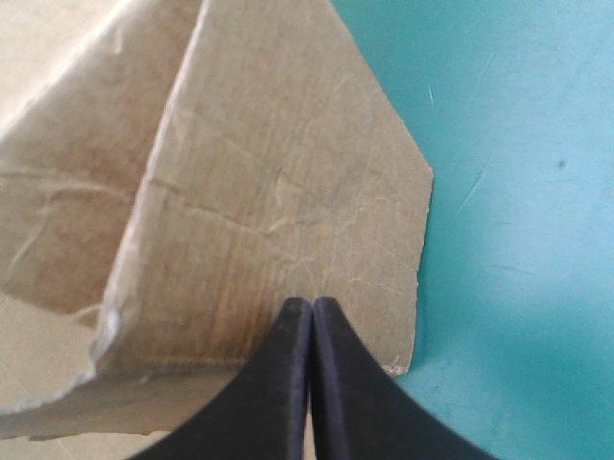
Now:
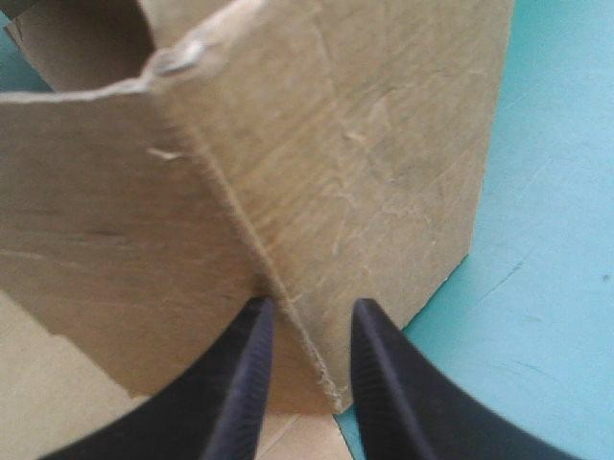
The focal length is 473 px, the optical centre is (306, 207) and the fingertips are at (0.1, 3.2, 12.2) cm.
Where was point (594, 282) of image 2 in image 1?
[552, 171]
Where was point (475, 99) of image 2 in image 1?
[354, 97]
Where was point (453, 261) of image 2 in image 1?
[424, 195]
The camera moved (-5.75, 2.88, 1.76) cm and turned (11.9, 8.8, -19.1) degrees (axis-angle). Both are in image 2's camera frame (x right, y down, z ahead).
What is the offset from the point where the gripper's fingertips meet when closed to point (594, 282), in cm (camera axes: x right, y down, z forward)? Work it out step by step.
Match in image 1: (552, 171)
Lens distortion: small
With the camera's turn undone = (552, 171) rotated by (-11.9, -8.8, 19.1) degrees = (454, 335)
Parallax in x = 454 - 594 = -140 px
Pixels from centre = 454 - 306 = 148 px
Depth = (focal length · move right - pixels from centre · move ahead) / parallax = (473 · (-5.75) - 148 · 1.76) / (-140) = (-2719.75 - 260.48) / (-140) = -2980.23 / (-140) = 21.3 cm
Right of the camera ≈ 12.8 cm
Down from the camera ≈ 3.3 cm
Offset = (right, down, depth) - fingertips = (12.8, 3.3, 21.3) - (0.1, 3.2, 12.2) = (12.7, 0.1, 9.1) cm
Between the fingers? no
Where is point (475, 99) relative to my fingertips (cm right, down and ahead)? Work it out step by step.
Match in image 1: (354, 97)
Lens distortion: small
With the camera's turn undone = (354, 97) rotated by (-11.9, -8.8, 19.1) degrees = (298, 205)
Parallax in x = 298 - 475 = -177 px
Pixels from centre = 298 - 306 = -8 px
Depth = (focal length · move right - pixels from centre · move ahead) / parallax = (473 · (-5.75) - (-8) · 1.76) / (-177) = (-2719.75 - (-14.08)) / (-177) = -2705.67 / (-177) = 15.3 cm
Right of the camera = (x - centre x) · depth / focal length = (475 - 306) · 15.3 / 473 = 5.5 cm
Down from the camera = (y - centre y) · depth / focal length = (99 - 207) · 15.3 / 473 = -3.5 cm
Offset = (right, down, depth) - fingertips = (5.5, -3.5, 15.3) - (0.1, 3.2, 12.2) = (5.4, -6.7, 3.1) cm
Between the fingers? no
